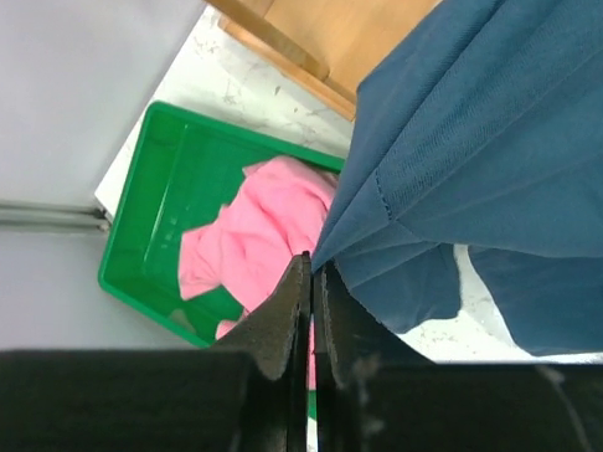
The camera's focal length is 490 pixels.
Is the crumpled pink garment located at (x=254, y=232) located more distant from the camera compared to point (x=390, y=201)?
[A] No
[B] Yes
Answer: [B] Yes
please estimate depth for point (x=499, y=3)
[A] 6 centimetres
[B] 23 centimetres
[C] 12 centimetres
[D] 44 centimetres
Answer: [C] 12 centimetres
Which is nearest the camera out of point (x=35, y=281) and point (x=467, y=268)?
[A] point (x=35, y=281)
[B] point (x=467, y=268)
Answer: [B] point (x=467, y=268)
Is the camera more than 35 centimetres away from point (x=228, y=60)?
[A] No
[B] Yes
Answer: [B] Yes
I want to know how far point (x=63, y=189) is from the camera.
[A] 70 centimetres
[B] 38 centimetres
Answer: [A] 70 centimetres
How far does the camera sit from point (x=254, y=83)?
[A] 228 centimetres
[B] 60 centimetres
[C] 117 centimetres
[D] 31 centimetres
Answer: [B] 60 centimetres
